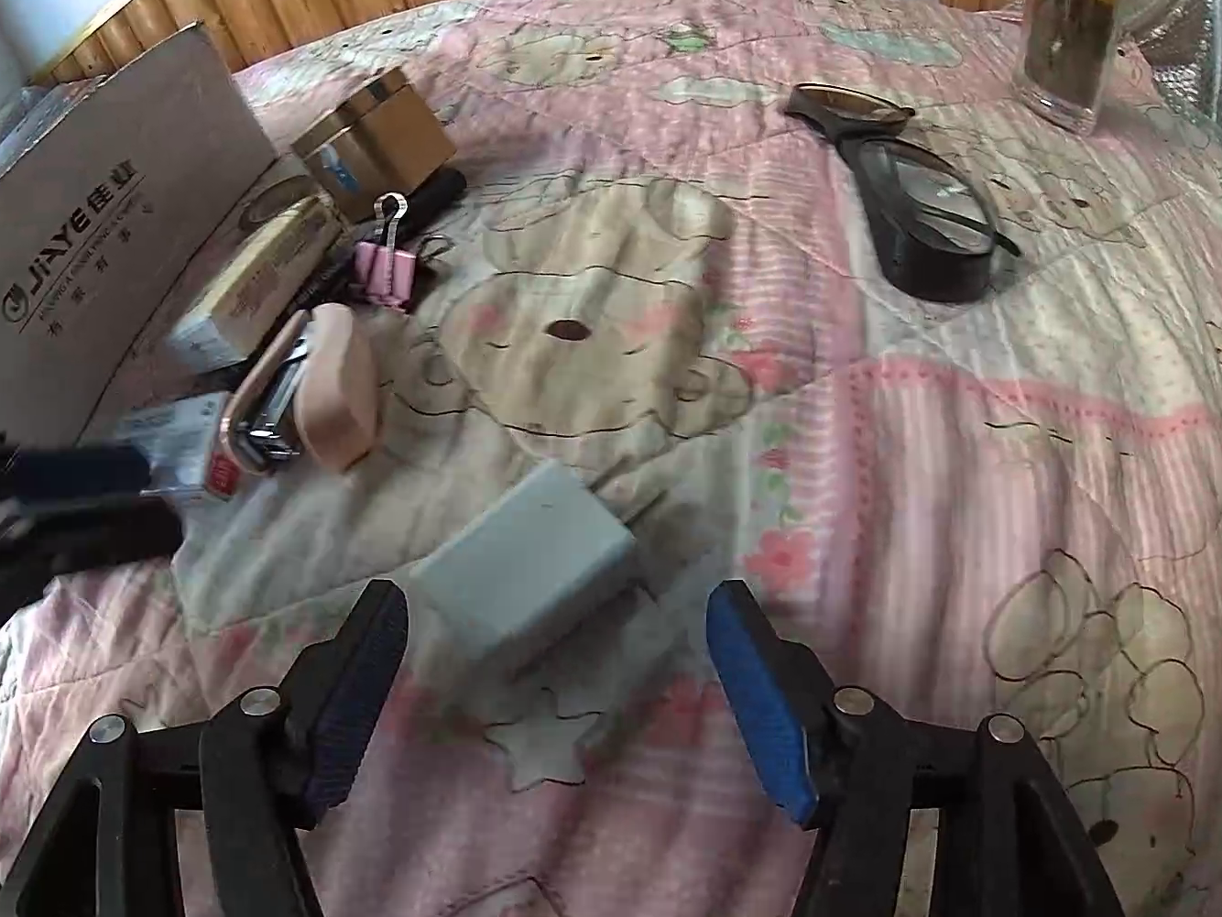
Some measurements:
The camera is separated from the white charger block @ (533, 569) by eleven centimetres.
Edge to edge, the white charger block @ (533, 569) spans four centimetres.
